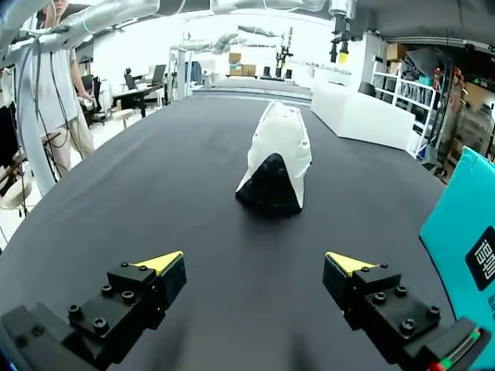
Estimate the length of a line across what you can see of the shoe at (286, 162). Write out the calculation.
Actual size ≈ 7.8 cm
Endpoints: (248, 150), (308, 169)
Apparent size = √((308 − 248)² + (169 − 150)²) = 63 px
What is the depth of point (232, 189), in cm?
28.5
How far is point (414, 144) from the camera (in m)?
2.424
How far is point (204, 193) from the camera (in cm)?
27.1
